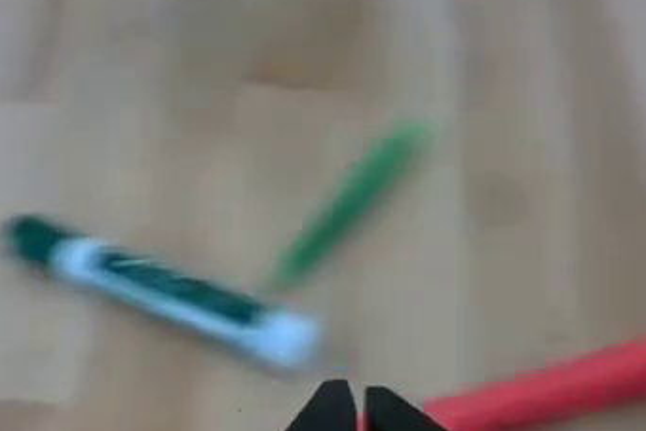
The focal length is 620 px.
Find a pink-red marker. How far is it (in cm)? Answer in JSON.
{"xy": [626, 373], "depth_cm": 20.4}
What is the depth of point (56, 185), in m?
0.253
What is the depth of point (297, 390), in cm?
21.9
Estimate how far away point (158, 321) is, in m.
0.230
